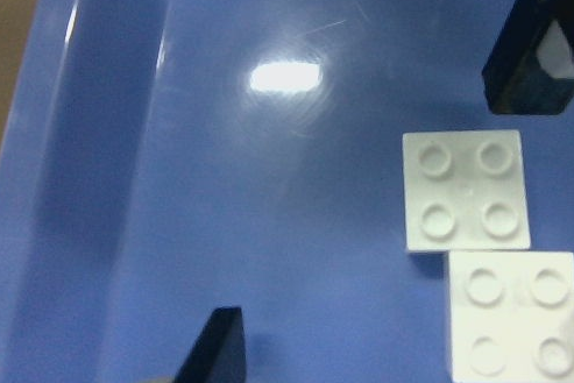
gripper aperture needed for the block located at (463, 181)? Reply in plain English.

Somewhere near 1.2 in.

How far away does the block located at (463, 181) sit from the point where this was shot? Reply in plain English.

It's roughly 5.8 in from the lens.

